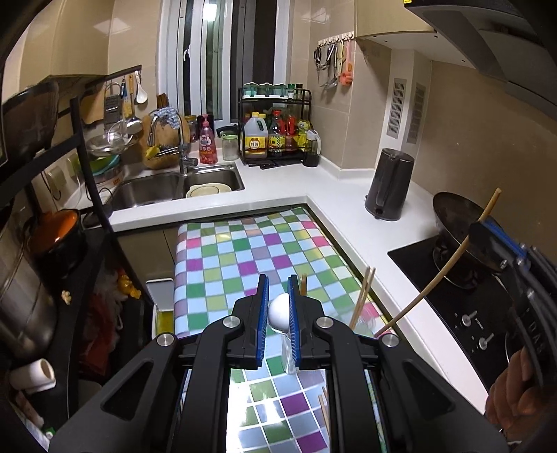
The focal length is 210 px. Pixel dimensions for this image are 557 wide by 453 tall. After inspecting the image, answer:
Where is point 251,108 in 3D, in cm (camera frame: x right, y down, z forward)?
(-15.5, -66.2, 105.9)

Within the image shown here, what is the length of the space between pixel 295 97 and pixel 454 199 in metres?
0.966

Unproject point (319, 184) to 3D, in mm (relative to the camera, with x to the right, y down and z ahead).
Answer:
(187, -198, 967)

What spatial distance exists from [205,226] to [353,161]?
2.430ft

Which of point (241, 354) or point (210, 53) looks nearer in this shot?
point (241, 354)

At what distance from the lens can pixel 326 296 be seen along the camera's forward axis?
531 millimetres

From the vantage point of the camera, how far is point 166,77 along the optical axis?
928 mm

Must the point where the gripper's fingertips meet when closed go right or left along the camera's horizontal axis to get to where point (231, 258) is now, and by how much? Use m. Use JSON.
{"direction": "left", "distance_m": 0.141}

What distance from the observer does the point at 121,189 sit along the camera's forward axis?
3.096 feet

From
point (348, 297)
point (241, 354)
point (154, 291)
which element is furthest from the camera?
point (154, 291)

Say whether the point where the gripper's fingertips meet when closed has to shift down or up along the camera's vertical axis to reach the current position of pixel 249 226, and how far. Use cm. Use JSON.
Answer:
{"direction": "up", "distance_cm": 3.6}

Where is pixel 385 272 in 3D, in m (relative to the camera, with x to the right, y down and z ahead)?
(0.293, 0.125, 0.531)

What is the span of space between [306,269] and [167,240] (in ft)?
1.864

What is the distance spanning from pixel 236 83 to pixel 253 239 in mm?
1009

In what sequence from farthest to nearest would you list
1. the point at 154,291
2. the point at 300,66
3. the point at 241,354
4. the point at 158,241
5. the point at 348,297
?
the point at 300,66
the point at 154,291
the point at 158,241
the point at 348,297
the point at 241,354

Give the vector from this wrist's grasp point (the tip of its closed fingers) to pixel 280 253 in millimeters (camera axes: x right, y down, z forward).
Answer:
(4, 46, 520)

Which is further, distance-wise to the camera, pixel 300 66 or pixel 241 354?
pixel 300 66

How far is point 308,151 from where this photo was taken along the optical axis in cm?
113.1

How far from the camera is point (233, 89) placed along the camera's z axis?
1.093 m

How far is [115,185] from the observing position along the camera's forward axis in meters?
0.909

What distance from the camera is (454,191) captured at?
0.713 meters

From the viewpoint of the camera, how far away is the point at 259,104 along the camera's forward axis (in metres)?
1.059

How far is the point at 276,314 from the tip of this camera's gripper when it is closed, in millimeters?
22

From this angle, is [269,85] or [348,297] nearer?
[348,297]

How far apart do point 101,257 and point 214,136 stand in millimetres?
853

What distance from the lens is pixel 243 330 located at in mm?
76

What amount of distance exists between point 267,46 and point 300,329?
1.455 metres
